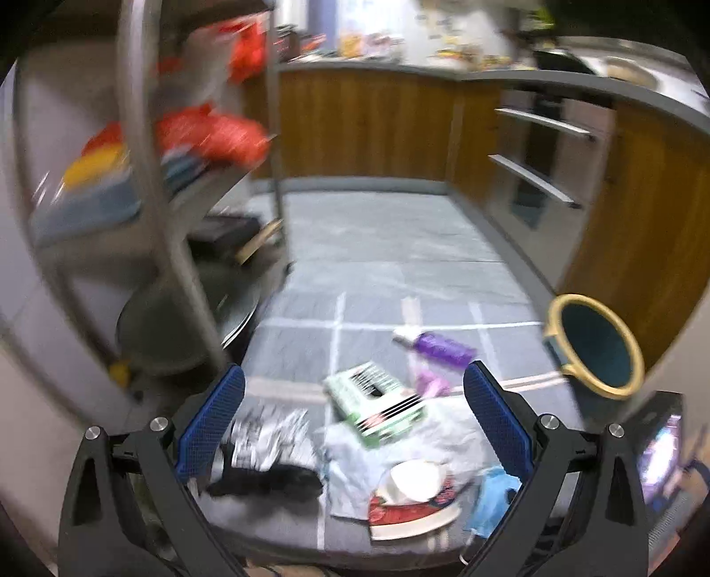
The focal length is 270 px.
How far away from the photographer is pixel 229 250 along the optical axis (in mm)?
620

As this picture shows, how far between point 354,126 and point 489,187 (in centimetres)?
78.7

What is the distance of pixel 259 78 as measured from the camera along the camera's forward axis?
3.559 ft

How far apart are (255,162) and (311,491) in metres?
0.491

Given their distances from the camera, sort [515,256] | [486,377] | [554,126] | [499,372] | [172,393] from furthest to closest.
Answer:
[515,256] > [554,126] > [172,393] > [499,372] > [486,377]

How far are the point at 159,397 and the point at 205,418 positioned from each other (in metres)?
0.554

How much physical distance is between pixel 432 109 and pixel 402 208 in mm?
627

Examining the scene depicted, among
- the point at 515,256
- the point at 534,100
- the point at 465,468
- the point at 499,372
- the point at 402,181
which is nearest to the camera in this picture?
the point at 465,468

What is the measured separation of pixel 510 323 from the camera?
1.448ft

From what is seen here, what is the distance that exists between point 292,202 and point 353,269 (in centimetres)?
73.4

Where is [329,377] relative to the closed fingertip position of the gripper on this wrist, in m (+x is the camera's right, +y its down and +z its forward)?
(-0.029, 0.079, 0.219)

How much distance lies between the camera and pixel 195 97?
62.6 centimetres

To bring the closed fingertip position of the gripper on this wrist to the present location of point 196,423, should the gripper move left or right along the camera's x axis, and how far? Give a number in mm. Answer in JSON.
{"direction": "left", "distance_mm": 48}

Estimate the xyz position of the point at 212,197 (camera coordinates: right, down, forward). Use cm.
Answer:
(-19.4, -13.0, 33.1)

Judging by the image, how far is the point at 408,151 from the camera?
1418 millimetres

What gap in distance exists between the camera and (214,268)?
56.2cm

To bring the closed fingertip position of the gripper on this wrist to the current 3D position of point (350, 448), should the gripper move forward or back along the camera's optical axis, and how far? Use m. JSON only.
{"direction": "forward", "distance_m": 0.111}

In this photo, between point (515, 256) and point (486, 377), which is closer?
point (486, 377)

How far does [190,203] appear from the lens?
0.271 metres

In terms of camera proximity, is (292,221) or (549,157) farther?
(292,221)

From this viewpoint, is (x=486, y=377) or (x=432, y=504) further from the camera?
(x=432, y=504)

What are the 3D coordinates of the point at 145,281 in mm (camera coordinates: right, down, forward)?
(-508, -24, 534)

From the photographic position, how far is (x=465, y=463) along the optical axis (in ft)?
0.755

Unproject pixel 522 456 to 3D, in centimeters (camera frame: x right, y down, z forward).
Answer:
(5.0, 4.8, 5.7)

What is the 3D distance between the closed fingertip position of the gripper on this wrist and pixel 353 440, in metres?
0.165

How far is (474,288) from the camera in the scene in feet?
2.938

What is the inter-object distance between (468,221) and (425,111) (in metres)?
0.675
